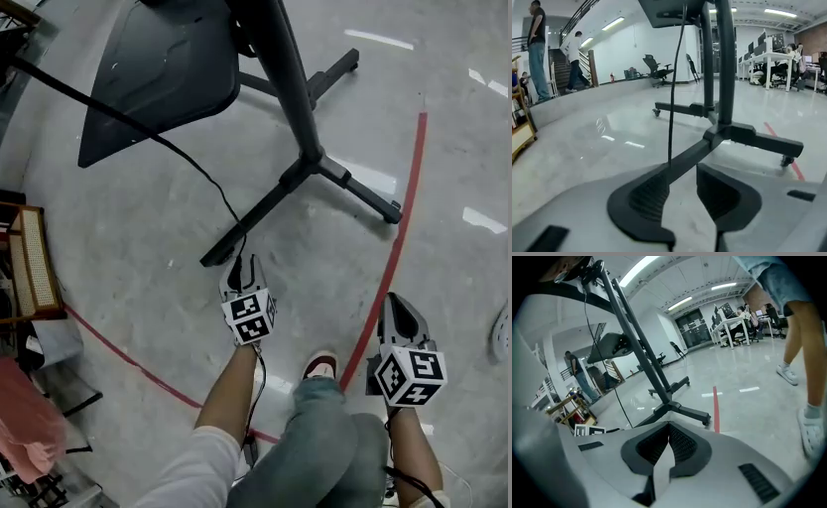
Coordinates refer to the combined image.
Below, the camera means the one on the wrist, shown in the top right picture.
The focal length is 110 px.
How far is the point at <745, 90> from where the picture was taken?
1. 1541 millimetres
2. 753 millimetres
1
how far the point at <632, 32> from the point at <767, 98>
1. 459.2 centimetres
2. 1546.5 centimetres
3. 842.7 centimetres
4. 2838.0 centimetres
1
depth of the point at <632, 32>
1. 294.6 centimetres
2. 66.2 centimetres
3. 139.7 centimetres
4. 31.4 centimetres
1
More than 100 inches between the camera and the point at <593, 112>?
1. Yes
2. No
2
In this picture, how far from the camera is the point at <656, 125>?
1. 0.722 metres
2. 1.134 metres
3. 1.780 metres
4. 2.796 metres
1
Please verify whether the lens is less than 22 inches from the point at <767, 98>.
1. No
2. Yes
1
